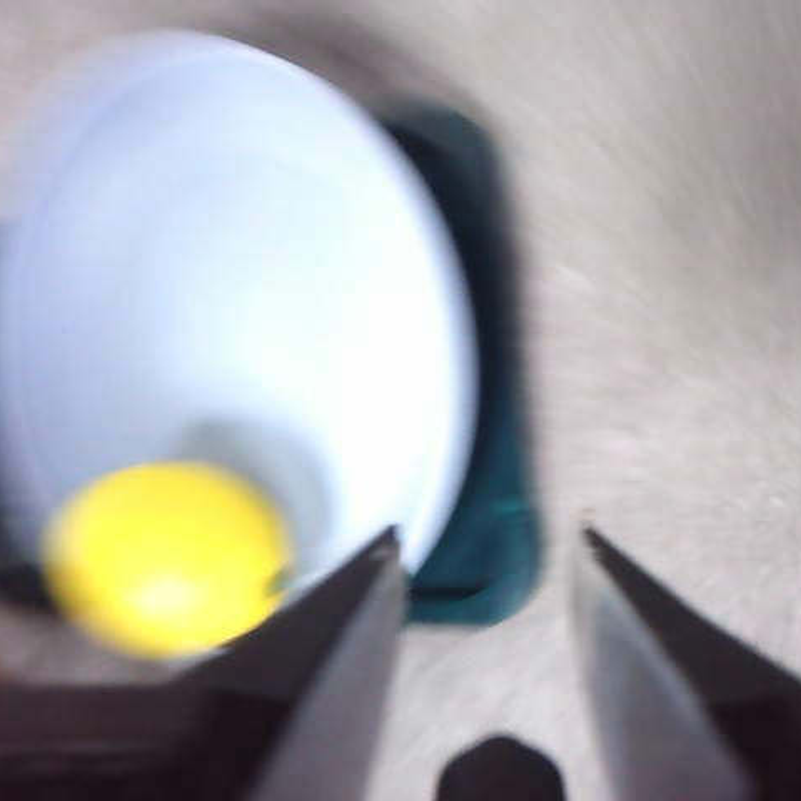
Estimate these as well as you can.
If I wanted my jaws lined up with the lemon, how far would I slide sideways? A rough figure will do. Tell me briefly.
Answer:
Should be 9 cm left.
What distance separates the lemon from the camera? A rough figure will do. Tell me briefly.
Answer:
Looks like 22 cm.
